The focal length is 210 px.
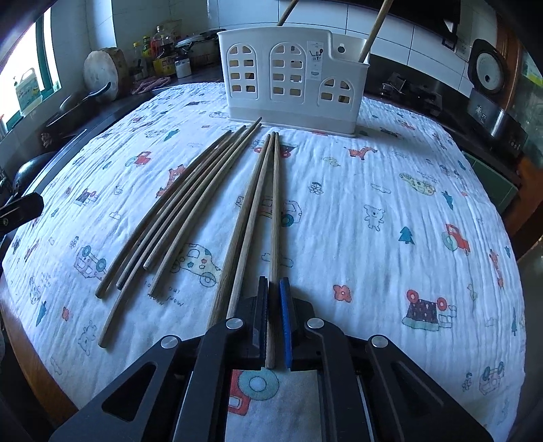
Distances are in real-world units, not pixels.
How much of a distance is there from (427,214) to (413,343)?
0.424 feet

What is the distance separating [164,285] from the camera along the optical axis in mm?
128

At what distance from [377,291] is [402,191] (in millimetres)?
119

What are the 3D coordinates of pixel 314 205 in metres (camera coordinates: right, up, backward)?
(0.036, 0.021, -0.169)

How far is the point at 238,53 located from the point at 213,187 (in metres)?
0.187

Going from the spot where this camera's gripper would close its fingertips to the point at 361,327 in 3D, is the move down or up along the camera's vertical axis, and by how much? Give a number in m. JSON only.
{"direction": "down", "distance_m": 0.023}

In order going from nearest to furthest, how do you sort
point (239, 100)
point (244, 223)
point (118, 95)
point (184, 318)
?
point (184, 318), point (244, 223), point (239, 100), point (118, 95)

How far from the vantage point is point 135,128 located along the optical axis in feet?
0.997

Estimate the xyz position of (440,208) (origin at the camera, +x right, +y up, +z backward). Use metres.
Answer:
(0.185, 0.024, -0.171)

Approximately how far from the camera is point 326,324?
7.6 cm

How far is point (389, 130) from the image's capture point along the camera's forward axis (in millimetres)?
280

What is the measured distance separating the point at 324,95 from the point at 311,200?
15.1 centimetres

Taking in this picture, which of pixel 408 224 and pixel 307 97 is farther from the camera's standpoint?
pixel 307 97

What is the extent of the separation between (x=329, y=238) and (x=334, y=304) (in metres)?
0.050

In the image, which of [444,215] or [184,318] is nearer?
[184,318]

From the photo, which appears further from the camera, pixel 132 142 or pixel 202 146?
pixel 132 142

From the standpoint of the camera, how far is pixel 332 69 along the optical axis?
0.598 feet

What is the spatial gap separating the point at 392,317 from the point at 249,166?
181 mm

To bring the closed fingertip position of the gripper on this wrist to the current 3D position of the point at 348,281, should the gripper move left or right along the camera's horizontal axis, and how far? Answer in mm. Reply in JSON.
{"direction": "right", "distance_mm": 50}

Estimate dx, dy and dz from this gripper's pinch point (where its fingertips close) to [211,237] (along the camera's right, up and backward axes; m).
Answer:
(-0.045, 0.032, -0.022)

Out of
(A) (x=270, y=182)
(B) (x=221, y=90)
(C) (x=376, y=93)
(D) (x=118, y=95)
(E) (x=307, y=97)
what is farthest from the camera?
(D) (x=118, y=95)

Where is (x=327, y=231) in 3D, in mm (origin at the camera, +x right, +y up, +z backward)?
(43, 0, -154)

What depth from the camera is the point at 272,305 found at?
11.6 cm

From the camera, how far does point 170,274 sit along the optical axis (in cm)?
13.3

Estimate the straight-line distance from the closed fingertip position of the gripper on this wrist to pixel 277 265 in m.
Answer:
0.016

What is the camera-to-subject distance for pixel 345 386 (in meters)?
0.045

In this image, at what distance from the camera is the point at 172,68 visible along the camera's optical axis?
62.6cm
